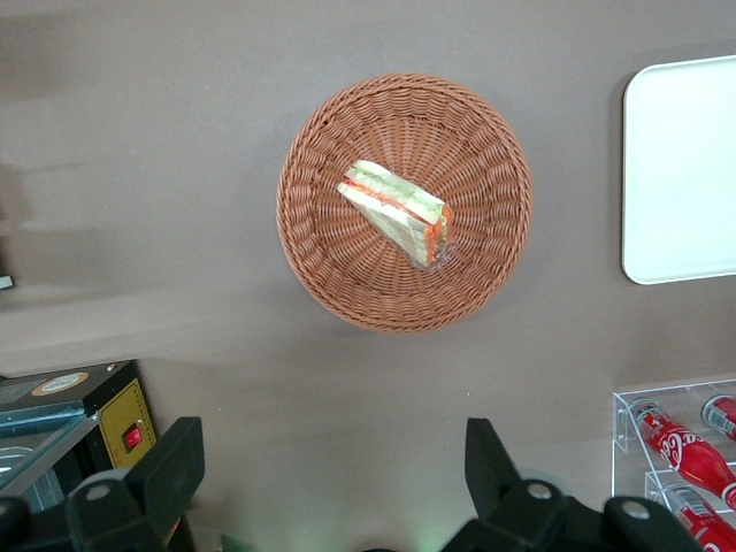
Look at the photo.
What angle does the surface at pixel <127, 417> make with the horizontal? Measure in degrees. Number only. 87
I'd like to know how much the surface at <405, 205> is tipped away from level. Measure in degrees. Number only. 47
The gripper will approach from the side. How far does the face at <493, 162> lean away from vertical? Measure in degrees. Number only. 32
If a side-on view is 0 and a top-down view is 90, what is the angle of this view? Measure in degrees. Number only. 78
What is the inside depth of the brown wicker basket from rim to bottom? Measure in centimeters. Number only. 4.8
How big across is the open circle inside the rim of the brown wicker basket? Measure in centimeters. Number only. 27.4
